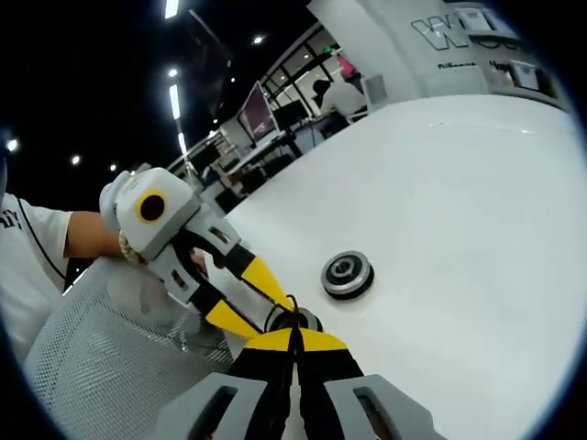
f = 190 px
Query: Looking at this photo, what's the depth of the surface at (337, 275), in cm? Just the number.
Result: 14.7
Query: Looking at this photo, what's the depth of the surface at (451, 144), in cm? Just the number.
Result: 23.3
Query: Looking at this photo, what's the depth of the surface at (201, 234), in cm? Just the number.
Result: 15.9
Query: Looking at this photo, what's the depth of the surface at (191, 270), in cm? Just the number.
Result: 15.1
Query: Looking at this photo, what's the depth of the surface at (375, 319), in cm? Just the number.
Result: 12.4
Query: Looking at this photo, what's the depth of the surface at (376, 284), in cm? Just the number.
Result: 14.7
